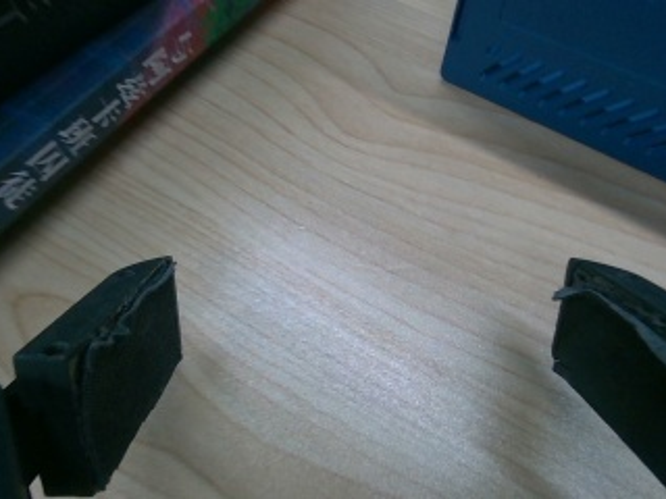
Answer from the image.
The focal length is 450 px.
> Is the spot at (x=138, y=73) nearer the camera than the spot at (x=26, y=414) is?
No.
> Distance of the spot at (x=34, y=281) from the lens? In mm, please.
123 mm.
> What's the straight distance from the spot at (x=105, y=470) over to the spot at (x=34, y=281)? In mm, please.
82 mm.
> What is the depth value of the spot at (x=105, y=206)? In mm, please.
134 mm.
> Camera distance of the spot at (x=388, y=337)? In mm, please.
115 mm.
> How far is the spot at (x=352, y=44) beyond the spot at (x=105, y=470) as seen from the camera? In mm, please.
102 mm.
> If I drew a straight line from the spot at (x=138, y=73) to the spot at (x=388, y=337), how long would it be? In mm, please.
101 mm.
